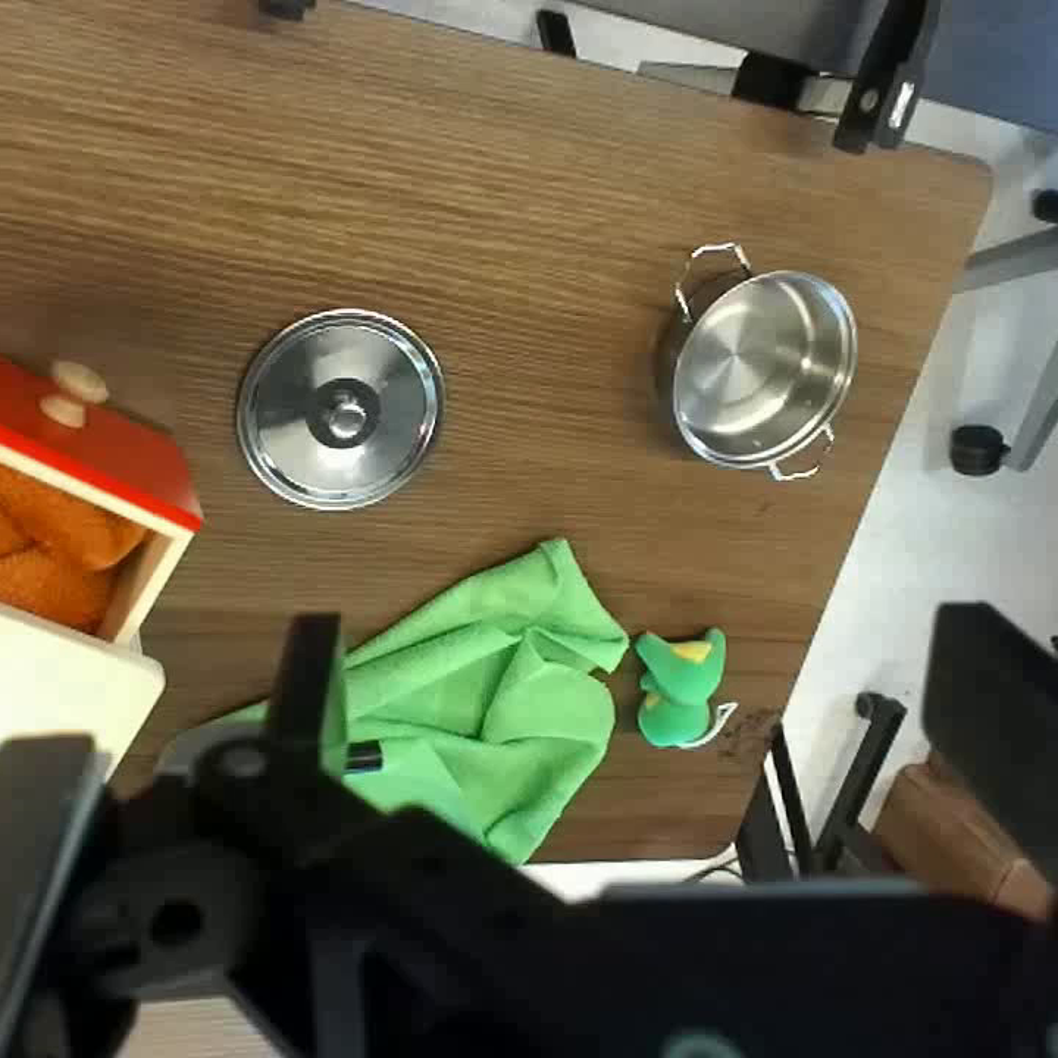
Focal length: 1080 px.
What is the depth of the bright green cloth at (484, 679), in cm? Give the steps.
Real span ≈ 14.3 cm
Edge pixels: (377, 635), (612, 732)
Span in pixels = sqrt((612 - 377)^2 + (732 - 635)^2) = 254 px
Distance from the camera = focal length * real span / span in pixels = 1080 * 14.3 / 254 = 60.8 cm
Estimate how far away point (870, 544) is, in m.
1.710
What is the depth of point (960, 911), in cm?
9.7
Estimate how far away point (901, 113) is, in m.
0.473
